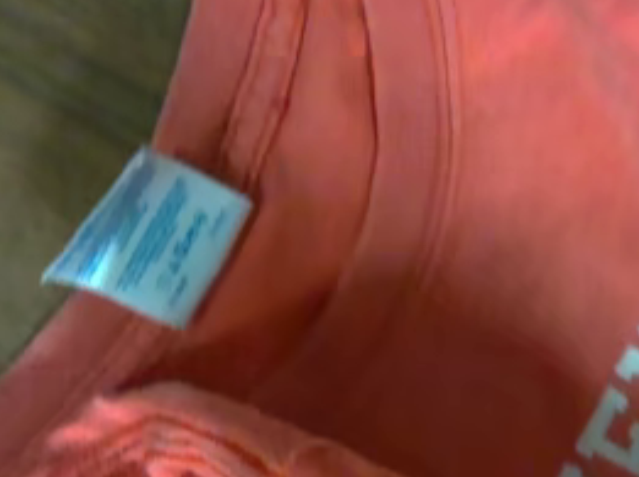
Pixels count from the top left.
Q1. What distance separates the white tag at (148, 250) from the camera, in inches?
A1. Around 6.9 in.

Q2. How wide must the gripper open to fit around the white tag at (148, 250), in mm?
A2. Around 30 mm.

